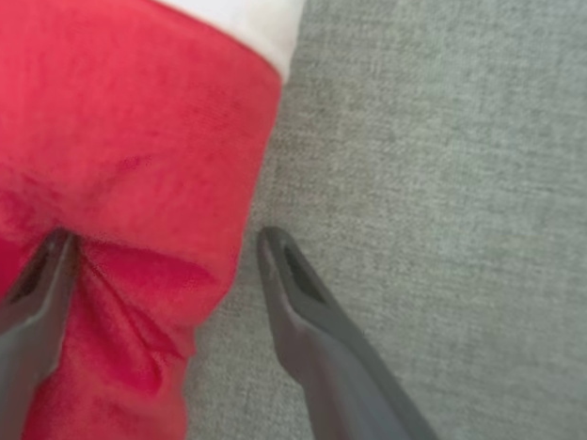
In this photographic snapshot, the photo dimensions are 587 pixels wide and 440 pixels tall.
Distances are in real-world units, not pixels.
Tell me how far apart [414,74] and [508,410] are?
0.069m

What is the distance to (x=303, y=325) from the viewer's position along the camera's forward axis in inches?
3.16

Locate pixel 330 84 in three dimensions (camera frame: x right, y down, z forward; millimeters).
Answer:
(7, -28, 97)

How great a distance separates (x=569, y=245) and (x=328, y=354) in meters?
0.054

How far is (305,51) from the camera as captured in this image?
9.7cm

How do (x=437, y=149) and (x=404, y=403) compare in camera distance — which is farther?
(x=437, y=149)

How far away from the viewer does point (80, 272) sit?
92mm

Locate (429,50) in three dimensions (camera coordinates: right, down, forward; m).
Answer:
(0.026, -0.033, 0.097)

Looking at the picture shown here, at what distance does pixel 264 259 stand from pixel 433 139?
40 mm

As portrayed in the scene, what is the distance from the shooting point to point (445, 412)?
104 millimetres

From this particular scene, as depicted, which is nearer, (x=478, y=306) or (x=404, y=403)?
(x=404, y=403)

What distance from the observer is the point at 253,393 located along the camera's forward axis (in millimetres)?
105

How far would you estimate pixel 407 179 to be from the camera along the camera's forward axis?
0.325 feet

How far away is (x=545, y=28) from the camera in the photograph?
9.7cm

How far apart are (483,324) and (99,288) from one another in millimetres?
77

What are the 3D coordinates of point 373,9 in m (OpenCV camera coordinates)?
(0.016, -0.042, 0.096)

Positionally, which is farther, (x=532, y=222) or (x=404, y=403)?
(x=532, y=222)

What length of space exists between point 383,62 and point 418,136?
0.016m

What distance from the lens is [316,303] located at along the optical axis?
8.5cm

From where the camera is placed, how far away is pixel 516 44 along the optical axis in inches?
3.83

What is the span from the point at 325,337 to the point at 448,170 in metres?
0.043
